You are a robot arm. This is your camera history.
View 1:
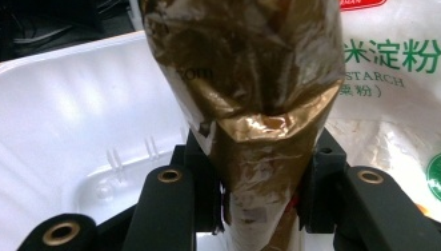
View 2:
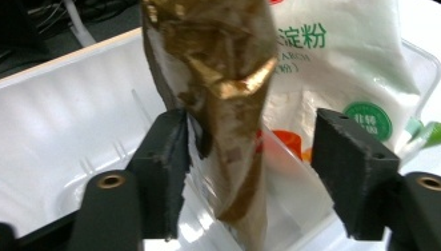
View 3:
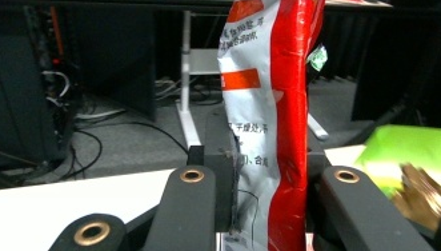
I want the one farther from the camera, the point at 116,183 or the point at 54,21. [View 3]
Of the point at 116,183 and the point at 54,21, the one farther from the camera is the point at 54,21.

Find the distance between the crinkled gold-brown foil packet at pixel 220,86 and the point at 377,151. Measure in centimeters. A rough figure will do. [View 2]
In the real scene, the crinkled gold-brown foil packet at pixel 220,86 and the point at 377,151 are separated by 4 cm, point to point.

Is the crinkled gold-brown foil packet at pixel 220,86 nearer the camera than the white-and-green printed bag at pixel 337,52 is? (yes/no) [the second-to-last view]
Yes

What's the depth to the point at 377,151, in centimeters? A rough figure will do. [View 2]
The depth at the point at 377,151 is 7 cm.

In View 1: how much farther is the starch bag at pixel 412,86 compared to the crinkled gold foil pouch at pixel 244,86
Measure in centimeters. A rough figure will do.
The depth of the starch bag at pixel 412,86 minus the depth of the crinkled gold foil pouch at pixel 244,86 comes out to 4 cm.

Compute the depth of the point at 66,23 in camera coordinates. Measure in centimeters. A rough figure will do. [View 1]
In camera coordinates, the point at 66,23 has a depth of 134 cm.

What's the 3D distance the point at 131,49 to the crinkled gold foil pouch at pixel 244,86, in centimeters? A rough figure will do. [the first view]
The real-world distance between the point at 131,49 and the crinkled gold foil pouch at pixel 244,86 is approximately 11 cm.

